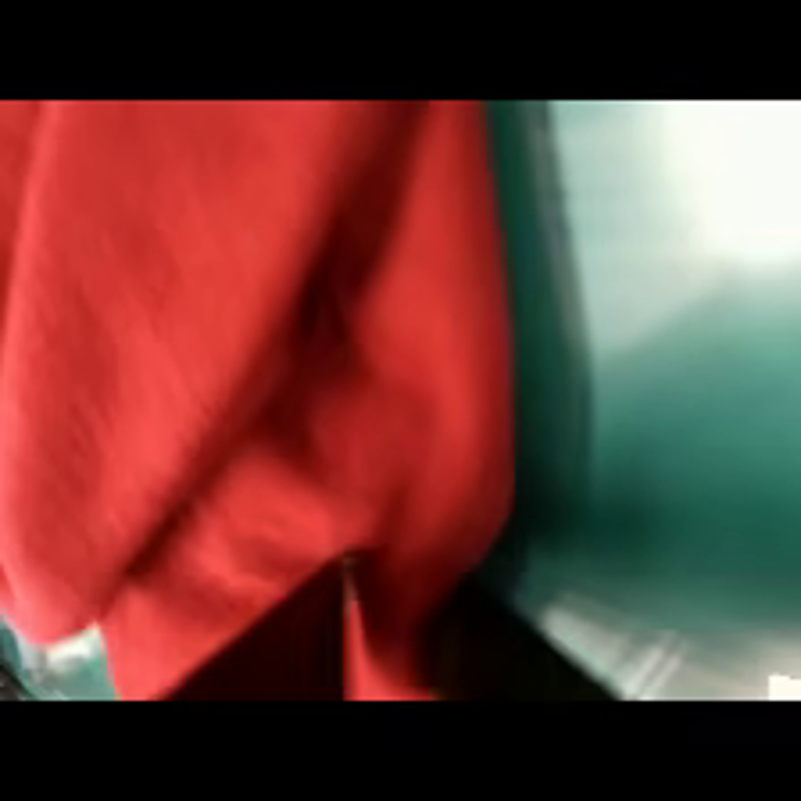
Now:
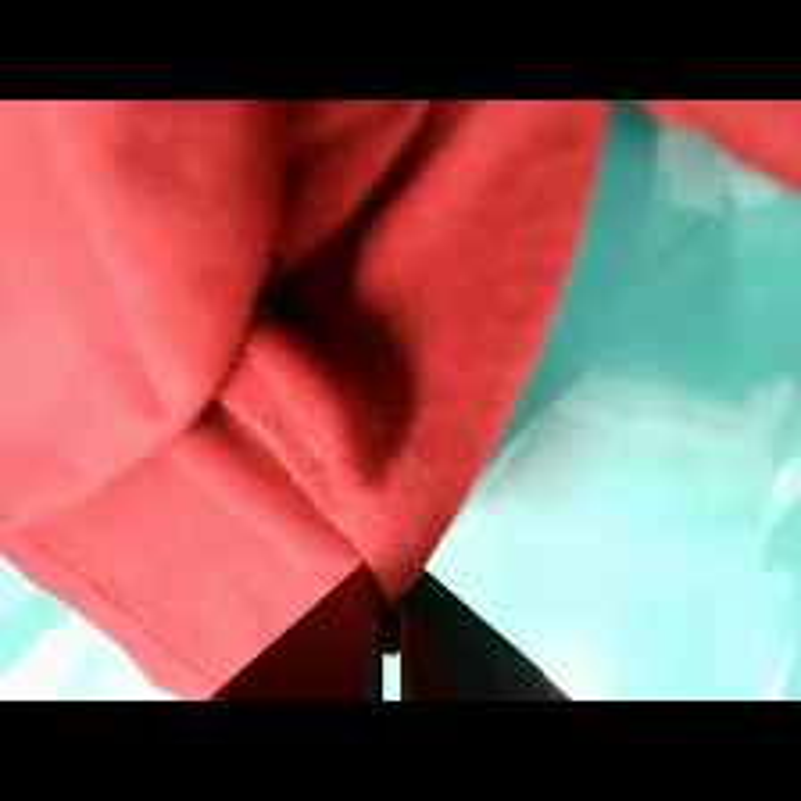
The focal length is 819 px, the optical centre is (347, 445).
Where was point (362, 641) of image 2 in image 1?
on the gripper
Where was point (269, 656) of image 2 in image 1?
on the gripper
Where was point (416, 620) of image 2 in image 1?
on the gripper
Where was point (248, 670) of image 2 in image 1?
on the gripper
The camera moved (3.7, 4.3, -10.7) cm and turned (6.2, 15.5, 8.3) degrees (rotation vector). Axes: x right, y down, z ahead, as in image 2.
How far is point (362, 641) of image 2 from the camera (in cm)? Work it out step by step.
In image 1: it moves with the camera, so can't triangulate
Estimated depth: about 12.7 cm
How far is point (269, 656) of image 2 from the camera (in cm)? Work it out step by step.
In image 1: it moves with the camera, so can't triangulate
Estimated depth: about 12.0 cm
